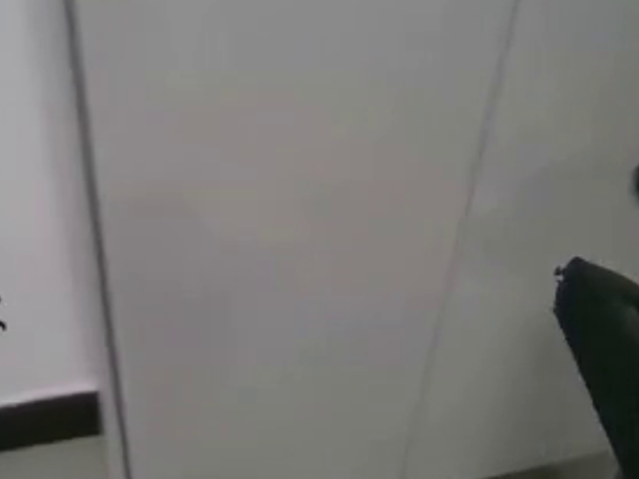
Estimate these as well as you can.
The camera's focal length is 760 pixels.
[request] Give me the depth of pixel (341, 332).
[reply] 59.7 centimetres
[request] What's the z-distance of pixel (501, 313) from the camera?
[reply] 64.6 centimetres
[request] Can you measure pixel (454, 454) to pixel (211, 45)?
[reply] 50.2 centimetres
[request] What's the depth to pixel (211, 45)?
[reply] 42.4 centimetres
